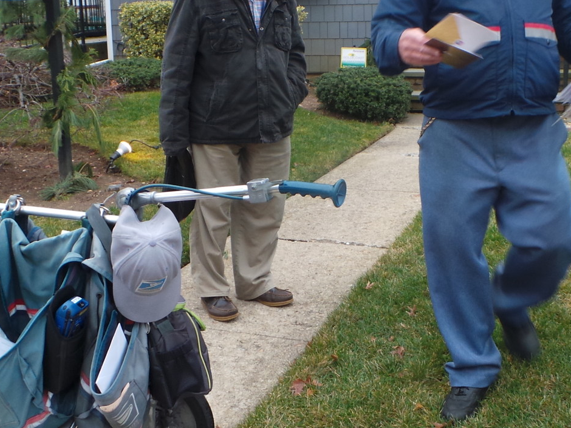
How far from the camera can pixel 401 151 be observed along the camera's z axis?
7.89 meters

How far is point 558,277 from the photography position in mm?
3078

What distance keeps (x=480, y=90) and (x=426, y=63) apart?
29cm

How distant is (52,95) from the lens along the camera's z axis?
623 cm

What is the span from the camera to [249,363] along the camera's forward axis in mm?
3689

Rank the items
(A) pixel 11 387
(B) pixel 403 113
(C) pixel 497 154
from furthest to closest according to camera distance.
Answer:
(B) pixel 403 113
(C) pixel 497 154
(A) pixel 11 387

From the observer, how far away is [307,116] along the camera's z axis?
9206 mm

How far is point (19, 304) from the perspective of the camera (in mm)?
2531

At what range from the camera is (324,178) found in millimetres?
6923

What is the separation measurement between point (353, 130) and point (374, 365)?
5.34 m

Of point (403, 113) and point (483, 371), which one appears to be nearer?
point (483, 371)

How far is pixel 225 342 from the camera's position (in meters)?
3.91

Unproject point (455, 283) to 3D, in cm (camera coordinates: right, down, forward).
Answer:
(60, 24, 307)

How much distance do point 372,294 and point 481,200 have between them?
137cm

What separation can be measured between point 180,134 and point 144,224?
1659 mm

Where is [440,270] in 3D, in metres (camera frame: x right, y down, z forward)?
(0.55, 0.20, 3.09)

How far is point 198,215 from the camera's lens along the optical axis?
404 centimetres

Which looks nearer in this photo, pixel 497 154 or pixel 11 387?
pixel 11 387

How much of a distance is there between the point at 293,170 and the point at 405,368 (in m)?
3.45

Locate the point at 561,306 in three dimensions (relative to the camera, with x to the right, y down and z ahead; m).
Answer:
(1.27, 0.42, 3.96)

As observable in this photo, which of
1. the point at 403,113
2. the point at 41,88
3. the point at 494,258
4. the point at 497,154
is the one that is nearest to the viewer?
the point at 497,154

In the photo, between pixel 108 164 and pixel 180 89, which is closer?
pixel 180 89

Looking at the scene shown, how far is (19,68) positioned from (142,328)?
4.66m
